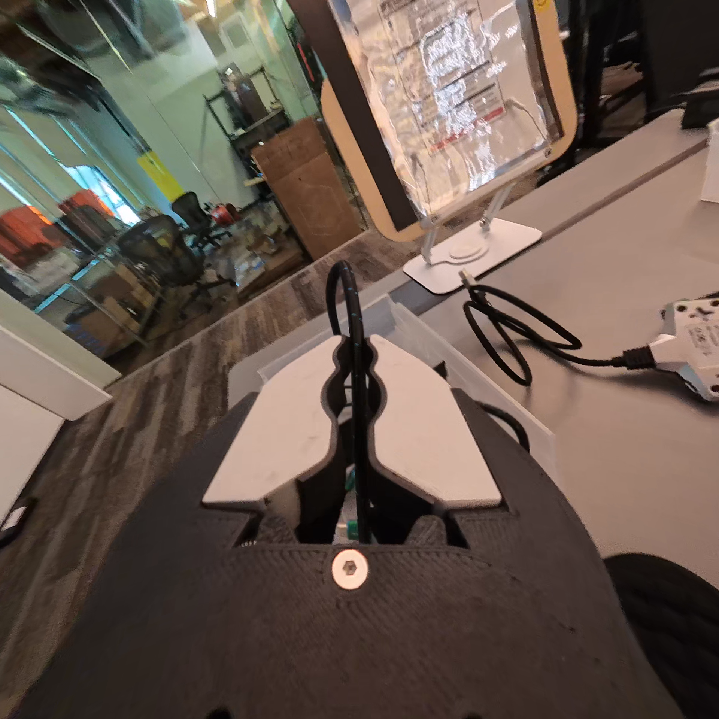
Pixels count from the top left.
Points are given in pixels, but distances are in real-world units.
Prompt: Any idea how far the spot at [179, 308] is from the spot at [48, 715]?
Response: 412.6 cm

Prompt: What is the distance between the camera and the spot at [48, 715]?
Response: 3.8 cm

Prompt: Assess if the spot at [179, 308] is at a larger distance from the camera than the spot at [271, 458].
Response: yes

Prompt: distance camera the spot at [679, 449]
Response: 26.1 cm

Prompt: Does the camera see the spot at [352, 112] from a shorter distance than the spot at [223, 371]?
Response: yes

